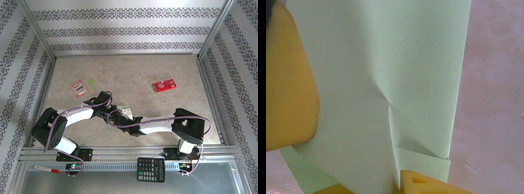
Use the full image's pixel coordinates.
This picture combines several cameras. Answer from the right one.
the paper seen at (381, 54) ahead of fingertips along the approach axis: 49 mm
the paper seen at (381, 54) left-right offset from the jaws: 6 mm to the left
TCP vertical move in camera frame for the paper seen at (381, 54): up
